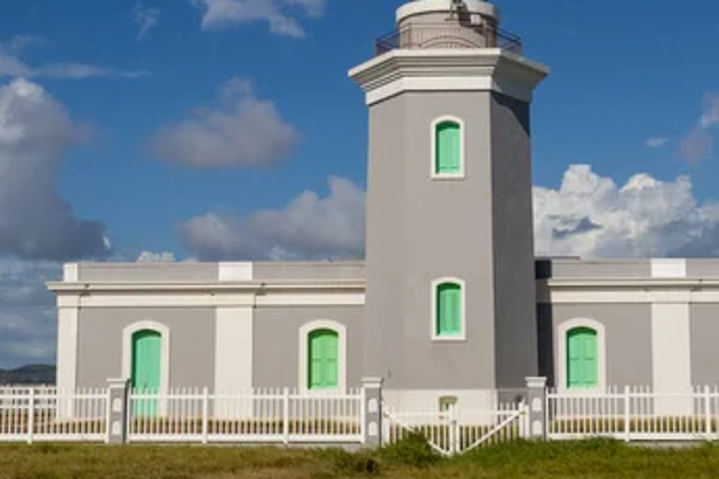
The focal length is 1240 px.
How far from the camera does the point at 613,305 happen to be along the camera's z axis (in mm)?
25483

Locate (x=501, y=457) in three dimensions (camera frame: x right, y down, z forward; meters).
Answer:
(1.95, 2.99, 17.14)

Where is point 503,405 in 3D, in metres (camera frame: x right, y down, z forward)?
(2.61, 3.00, 22.49)

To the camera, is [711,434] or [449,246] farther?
[449,246]

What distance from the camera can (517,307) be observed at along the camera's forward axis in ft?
76.8

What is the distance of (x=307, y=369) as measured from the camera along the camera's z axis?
25955 mm

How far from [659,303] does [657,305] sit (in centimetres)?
6

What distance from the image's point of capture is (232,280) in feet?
86.2

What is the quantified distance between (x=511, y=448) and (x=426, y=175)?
6.89 meters

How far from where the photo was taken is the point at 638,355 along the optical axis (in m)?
25.4

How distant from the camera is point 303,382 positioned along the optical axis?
2588cm

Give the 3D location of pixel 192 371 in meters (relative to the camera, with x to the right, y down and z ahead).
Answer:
(-3.45, 2.74, 26.26)

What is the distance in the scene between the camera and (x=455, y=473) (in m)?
15.7

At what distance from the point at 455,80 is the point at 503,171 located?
1.96 m

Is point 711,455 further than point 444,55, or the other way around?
point 444,55

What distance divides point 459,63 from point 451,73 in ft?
0.89

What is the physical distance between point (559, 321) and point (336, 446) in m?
7.29

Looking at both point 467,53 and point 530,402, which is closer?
point 530,402

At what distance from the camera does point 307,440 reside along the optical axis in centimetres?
2012

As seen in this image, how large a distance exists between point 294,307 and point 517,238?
5.23 metres

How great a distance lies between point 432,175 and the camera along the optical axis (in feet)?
75.3
